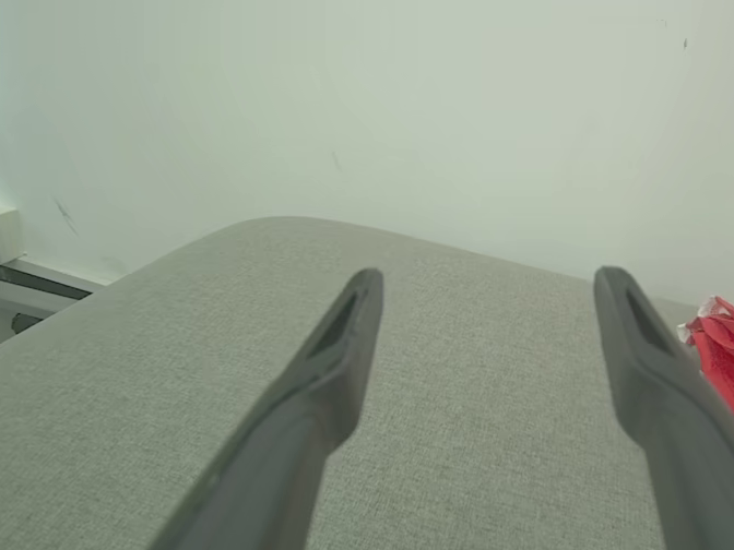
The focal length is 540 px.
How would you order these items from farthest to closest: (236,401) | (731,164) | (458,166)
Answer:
1. (458,166)
2. (731,164)
3. (236,401)

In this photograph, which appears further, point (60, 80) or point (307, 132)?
point (60, 80)

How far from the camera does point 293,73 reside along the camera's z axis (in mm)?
729

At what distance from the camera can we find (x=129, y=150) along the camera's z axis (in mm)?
877

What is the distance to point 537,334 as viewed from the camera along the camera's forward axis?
0.392 meters

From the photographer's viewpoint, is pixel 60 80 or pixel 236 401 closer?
pixel 236 401

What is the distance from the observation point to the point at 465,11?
2.011ft

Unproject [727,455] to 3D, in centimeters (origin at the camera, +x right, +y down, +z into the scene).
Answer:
(4.5, 2.3, 5.9)

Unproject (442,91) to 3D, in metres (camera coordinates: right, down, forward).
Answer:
(0.095, -0.232, 0.658)

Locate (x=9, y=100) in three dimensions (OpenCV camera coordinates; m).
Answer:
(-0.549, -0.273, 0.932)

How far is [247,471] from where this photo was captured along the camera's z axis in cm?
6.7

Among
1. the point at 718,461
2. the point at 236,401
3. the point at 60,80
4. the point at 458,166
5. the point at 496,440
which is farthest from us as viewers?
the point at 60,80

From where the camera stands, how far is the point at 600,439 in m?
0.293

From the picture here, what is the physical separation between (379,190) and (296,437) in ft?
2.239

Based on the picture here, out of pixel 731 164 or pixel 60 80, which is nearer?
pixel 731 164

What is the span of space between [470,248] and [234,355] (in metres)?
0.426

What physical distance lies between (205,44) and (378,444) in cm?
65.7

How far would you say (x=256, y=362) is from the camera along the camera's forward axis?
14.16 inches

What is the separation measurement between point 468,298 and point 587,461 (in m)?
0.187

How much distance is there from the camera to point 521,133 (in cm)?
63.7

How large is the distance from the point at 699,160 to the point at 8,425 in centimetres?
66.7

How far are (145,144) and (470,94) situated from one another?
1.639 ft

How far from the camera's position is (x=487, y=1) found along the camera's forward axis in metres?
0.599
